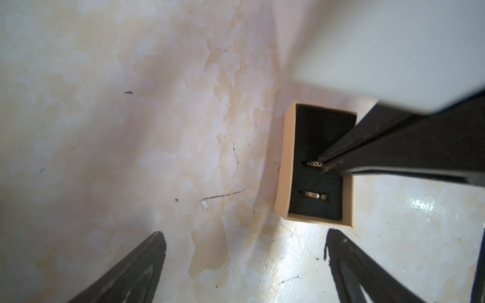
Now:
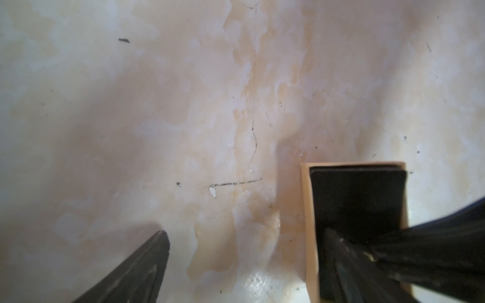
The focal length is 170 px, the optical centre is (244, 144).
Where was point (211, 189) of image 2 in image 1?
[203, 202]
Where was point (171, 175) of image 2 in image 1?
[171, 194]
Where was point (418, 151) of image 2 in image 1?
hidden
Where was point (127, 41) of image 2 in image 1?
[131, 92]
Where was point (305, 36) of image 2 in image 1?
[273, 66]
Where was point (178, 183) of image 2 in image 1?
[176, 199]
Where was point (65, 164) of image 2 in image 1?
[91, 192]
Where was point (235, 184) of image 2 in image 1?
[222, 196]
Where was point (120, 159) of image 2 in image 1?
[130, 184]
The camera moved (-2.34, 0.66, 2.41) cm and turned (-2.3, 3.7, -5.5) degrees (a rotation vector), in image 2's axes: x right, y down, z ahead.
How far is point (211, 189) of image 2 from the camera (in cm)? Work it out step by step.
Match in image 1: (203, 202)
Lens distortion: small
With the camera's turn undone = (203, 202) rotated by (2.3, -3.7, 5.5) degrees = (187, 191)
Parallax in x = 187 - 211 = -24 px
Pixels from centre = 187 - 244 = -57 px
Depth = (focal length · move right - pixels from centre · move ahead) / parallax = (170 · (-2.34) - (-57) · 2.41) / (-24) = (-397.8 - (-137.37)) / (-24) = -260.43 / (-24) = 10.9 cm
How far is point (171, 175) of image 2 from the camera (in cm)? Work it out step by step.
Match in image 1: (171, 194)
Lens distortion: small
With the camera's turn undone = (171, 194) rotated by (2.3, -3.7, 5.5) degrees = (154, 180)
Parallax in x = 154 - 171 = -17 px
Pixels from centre = 154 - 244 = -90 px
Depth = (focal length · move right - pixels from centre · move ahead) / parallax = (170 · (-2.34) - (-90) · 2.41) / (-17) = (-397.8 - (-216.9)) / (-17) = -180.9 / (-17) = 10.6 cm
